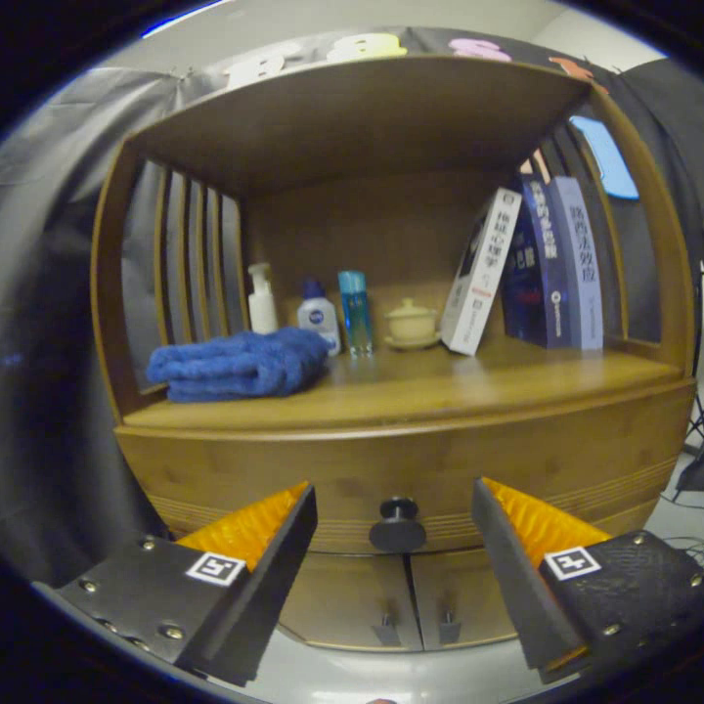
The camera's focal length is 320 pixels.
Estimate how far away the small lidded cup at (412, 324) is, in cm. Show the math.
Real span ≈ 6.9 cm
Opposite edges: (387, 324), (436, 324)
Span in the image = 436 − 387 = 49 px
Distance from the camera = focal length × real span / span in the image = 320 × 6.9 / 49 = 45.1 cm
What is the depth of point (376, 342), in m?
0.542
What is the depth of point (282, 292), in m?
0.544
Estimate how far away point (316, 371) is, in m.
0.337
